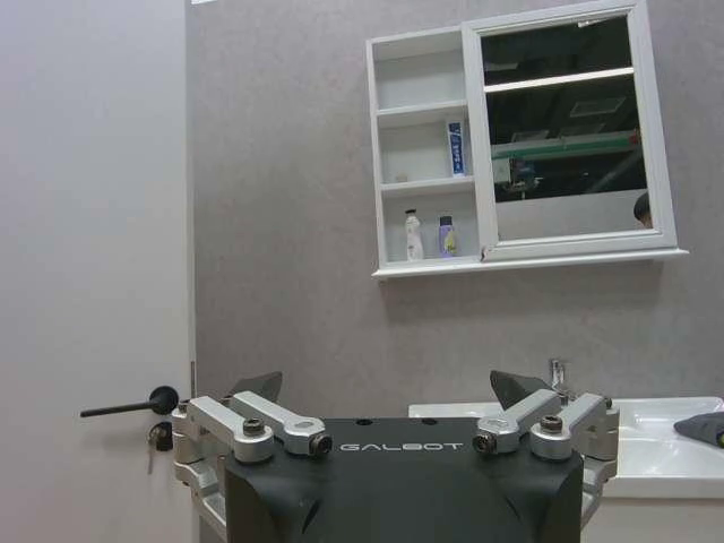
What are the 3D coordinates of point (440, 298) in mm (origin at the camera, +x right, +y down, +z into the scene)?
(212, 57, 1250)

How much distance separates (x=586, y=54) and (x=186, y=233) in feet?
3.626

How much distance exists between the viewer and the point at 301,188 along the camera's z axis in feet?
4.397

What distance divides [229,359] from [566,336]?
38.15 inches

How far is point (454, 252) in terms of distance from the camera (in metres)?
1.179

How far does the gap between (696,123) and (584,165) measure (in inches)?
13.09

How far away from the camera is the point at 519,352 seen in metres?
1.203

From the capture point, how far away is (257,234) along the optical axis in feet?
4.448

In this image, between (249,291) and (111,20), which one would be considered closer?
(111,20)

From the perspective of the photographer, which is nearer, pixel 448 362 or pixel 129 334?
pixel 129 334

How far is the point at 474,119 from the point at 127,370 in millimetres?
996

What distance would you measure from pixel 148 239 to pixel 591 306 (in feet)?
3.514

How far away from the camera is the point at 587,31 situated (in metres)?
1.152

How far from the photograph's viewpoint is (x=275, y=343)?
52.27 inches

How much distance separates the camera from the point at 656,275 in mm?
1159

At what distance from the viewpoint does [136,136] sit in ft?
2.586

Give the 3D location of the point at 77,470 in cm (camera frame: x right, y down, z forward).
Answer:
(-47.8, 32.0, 73.0)

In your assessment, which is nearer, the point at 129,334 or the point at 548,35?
the point at 129,334

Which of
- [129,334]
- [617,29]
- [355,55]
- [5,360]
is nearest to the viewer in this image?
[5,360]

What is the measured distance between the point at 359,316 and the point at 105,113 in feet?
2.575

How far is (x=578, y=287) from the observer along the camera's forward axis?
118.7 centimetres

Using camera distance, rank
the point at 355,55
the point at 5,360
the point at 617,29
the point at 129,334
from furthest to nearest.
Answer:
the point at 355,55, the point at 617,29, the point at 129,334, the point at 5,360

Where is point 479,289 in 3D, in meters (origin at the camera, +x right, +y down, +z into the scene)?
(0.316, 0.032, 1.232)
